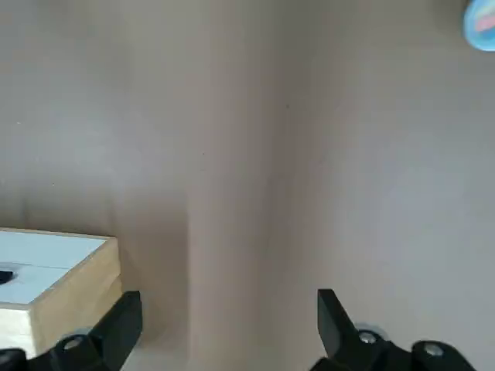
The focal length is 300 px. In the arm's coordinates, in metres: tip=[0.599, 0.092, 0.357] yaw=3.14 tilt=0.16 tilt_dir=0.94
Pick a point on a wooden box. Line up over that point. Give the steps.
Wooden box: at (64, 285)
Where the gripper would land: (263, 169)
Gap right in the picture ≈ -0.266 m
Gap up in the picture ≈ -0.137 m
Picture right, in the arm's axes = (cos(yaw), sin(yaw)) = (cos(3.14), sin(3.14)) = (-1.000, 0.002)
Picture up, in the arm's axes = (-sin(yaw), cos(yaw)) = (-0.002, -1.000)
Move = gap right × picture right + gap up × picture up = -0.266 × (-1.000, 0.002) + (-0.137) × (-0.002, -1.000) = (0.266, 0.136) m
New position = tip + move = (0.599, 0.092) + (0.266, 0.136) = (0.865, 0.228) m
Distance to move = √(0.266² + 0.136²) = 0.299 m
Lined up to begin with (within 0.02 m)? 0.299 ≥ 0.02, so no
